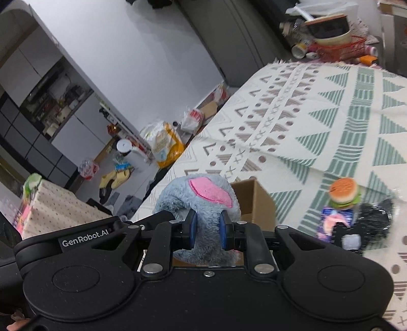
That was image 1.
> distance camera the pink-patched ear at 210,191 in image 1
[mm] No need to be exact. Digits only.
144
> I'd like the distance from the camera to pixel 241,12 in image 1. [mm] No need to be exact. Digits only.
914
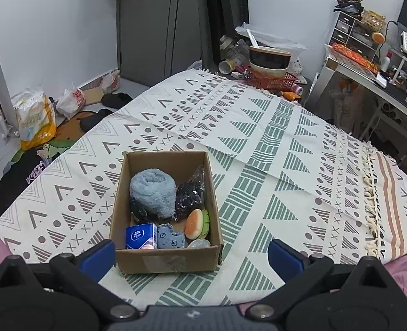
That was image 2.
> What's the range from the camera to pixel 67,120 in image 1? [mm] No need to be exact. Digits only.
1811
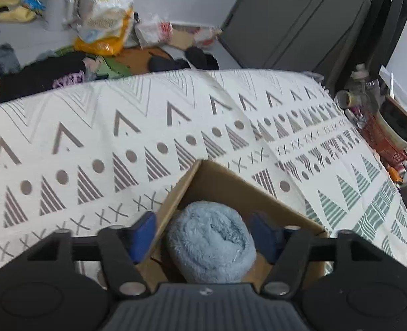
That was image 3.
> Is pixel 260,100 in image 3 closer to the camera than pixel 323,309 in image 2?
no
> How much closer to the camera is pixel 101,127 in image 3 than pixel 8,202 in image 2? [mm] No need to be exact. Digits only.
457
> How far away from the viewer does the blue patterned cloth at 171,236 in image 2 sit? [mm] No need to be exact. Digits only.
380
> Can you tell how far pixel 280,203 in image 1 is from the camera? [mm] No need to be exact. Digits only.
319
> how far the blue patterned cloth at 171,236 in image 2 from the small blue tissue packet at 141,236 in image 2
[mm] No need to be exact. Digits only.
49
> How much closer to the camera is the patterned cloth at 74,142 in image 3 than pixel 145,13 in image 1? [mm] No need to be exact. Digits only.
729
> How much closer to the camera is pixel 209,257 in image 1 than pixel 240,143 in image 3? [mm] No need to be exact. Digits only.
245
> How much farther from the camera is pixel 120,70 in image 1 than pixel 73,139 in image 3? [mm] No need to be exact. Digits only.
816
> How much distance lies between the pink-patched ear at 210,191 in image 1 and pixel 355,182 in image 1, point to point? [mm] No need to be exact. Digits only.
228
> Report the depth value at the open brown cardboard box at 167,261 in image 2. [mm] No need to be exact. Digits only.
308
